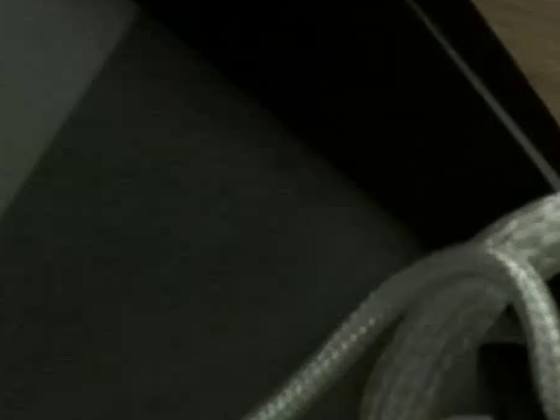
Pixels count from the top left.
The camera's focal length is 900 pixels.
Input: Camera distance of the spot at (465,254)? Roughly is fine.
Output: Approx. 16 centimeters.
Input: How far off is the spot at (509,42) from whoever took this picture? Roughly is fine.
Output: Approx. 29 centimeters.
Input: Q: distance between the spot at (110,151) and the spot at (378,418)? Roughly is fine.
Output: Approx. 8 centimeters.
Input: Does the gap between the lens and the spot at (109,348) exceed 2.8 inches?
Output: Yep.
